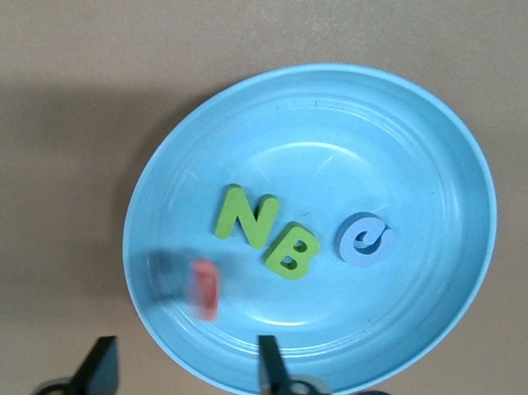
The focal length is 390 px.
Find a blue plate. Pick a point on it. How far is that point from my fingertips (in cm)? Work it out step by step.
Where the fingertips would meet: pixel (186, 353), depth ≈ 16.4 cm
Blue plate: pixel (408, 122), depth ≈ 19.5 cm
Forward = object depth - fingertip depth = 19.5 - 16.4 = 3.1 cm
Right of the fingertips ≈ 11.1 cm
Down from the fingertips ≈ -10.7 cm
Distance = √(forward² + right² + down²) = √(3.1² + 11.1² + (-10.7)²) = 15.7 cm
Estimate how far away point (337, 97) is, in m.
0.19
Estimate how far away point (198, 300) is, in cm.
23.0
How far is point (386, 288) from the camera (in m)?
0.23
